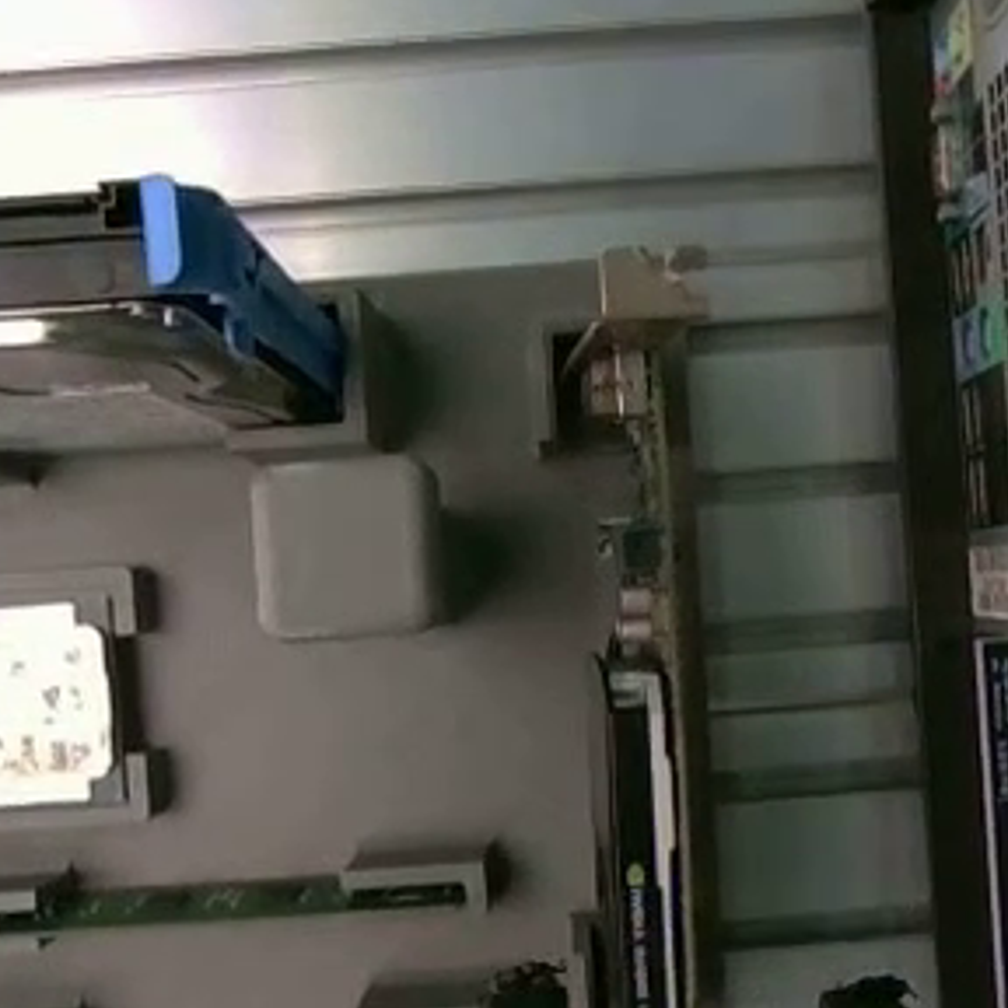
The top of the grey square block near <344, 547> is 6 inches above the tabletop.
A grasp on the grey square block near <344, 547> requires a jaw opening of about 1 inch.
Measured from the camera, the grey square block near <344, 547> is 9 inches away.
